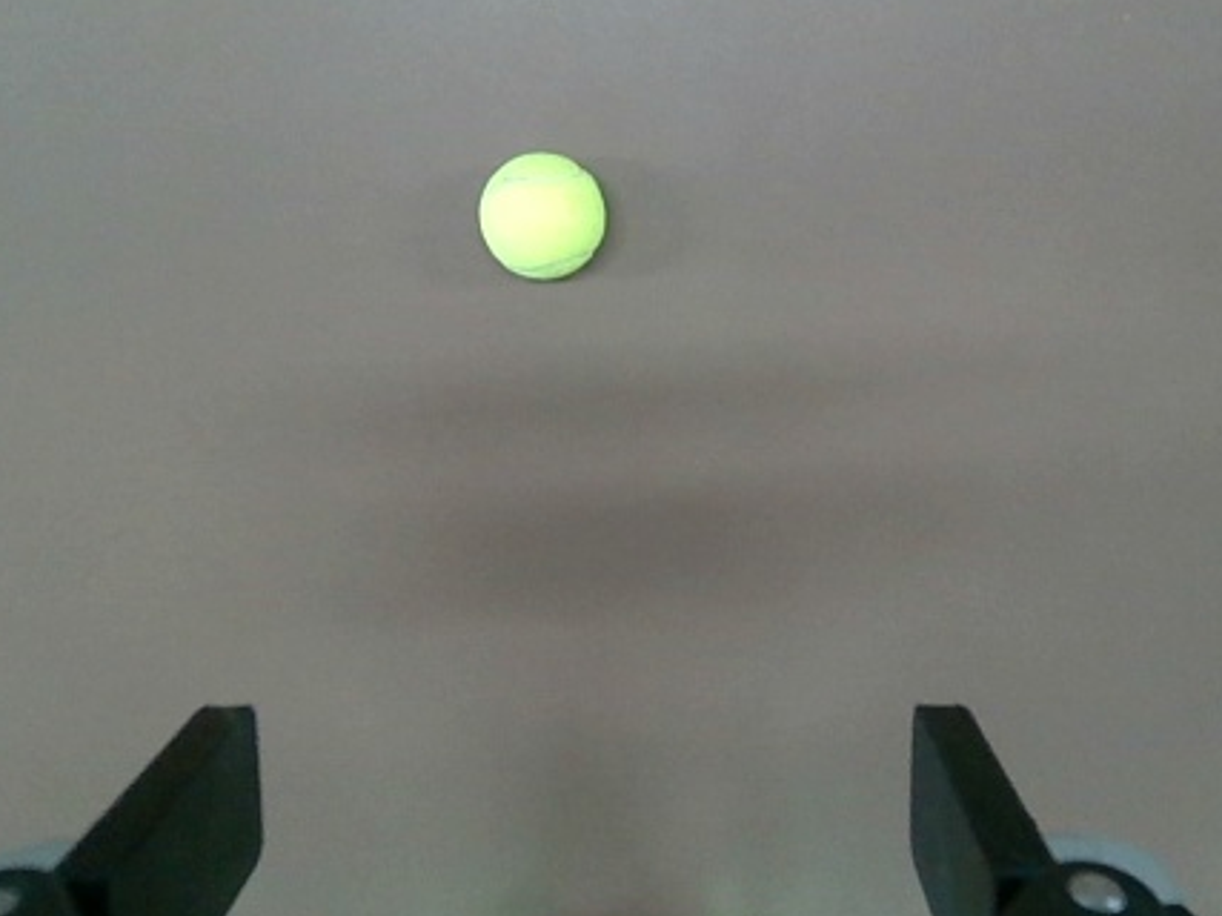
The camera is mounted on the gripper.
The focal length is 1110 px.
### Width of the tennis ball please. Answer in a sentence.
The tennis ball measures 67mm across.

